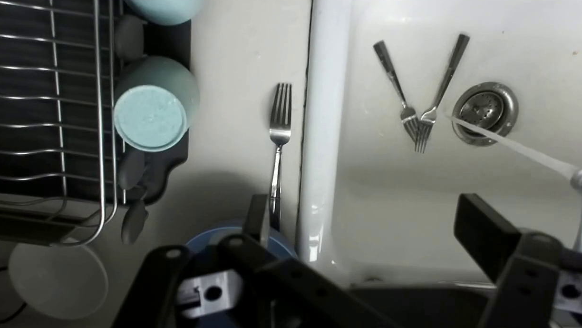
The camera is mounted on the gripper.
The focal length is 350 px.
* **camera depth of the spot at pixel x=548, y=242:** 111 millimetres
* **nearest to cam (the white bowl at x=57, y=281|the spot at pixel x=314, y=49):** The spot at pixel x=314, y=49
* **the spot at pixel x=53, y=209 depth:** 437 millimetres
